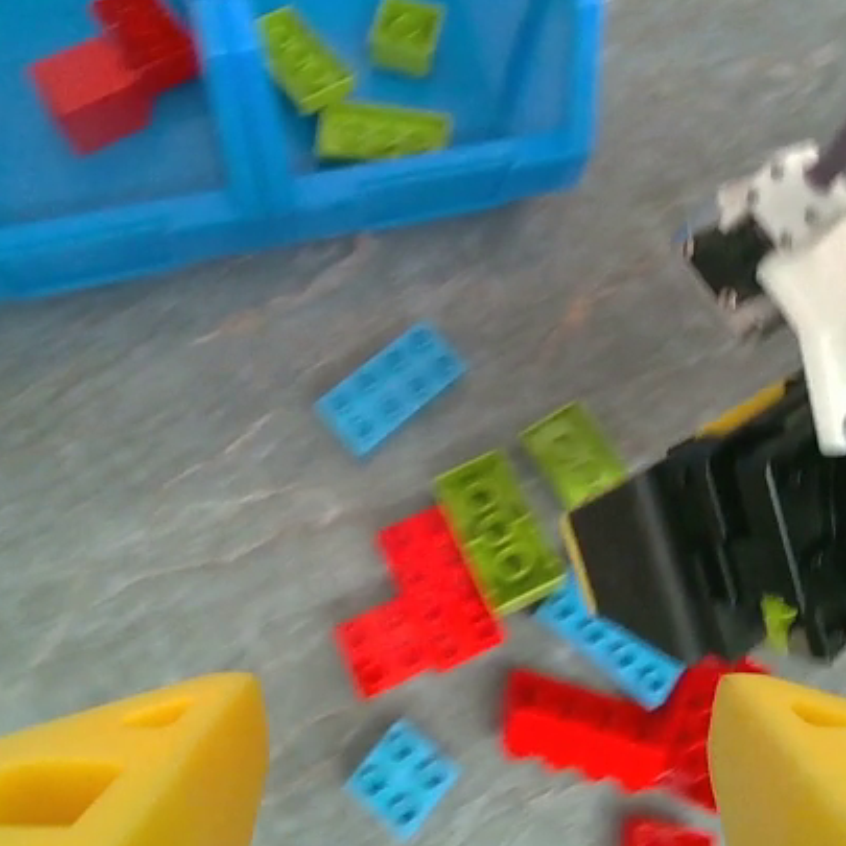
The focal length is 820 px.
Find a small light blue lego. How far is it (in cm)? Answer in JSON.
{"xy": [406, 776], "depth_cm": 32.0}
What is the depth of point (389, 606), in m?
0.339
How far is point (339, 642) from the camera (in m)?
0.332
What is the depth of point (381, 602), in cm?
35.8
